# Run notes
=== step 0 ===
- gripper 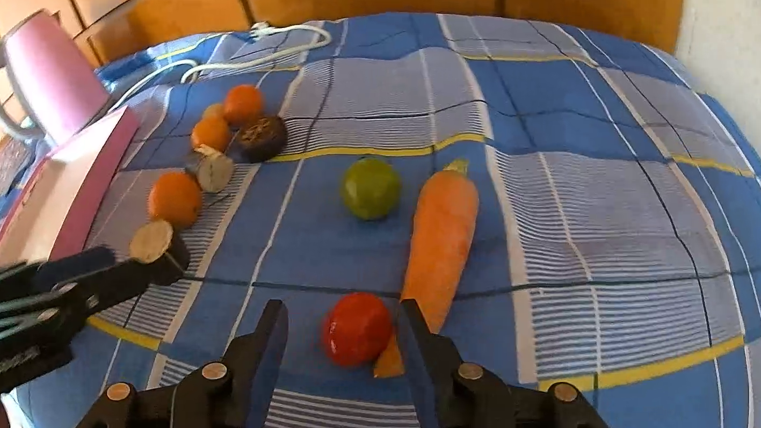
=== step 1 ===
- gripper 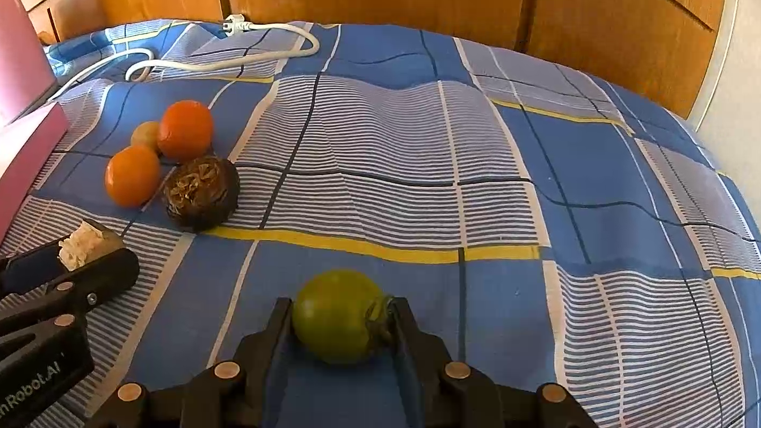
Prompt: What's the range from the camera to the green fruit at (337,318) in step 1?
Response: 10cm

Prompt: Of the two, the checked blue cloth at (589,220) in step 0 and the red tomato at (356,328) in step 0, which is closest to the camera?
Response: the red tomato

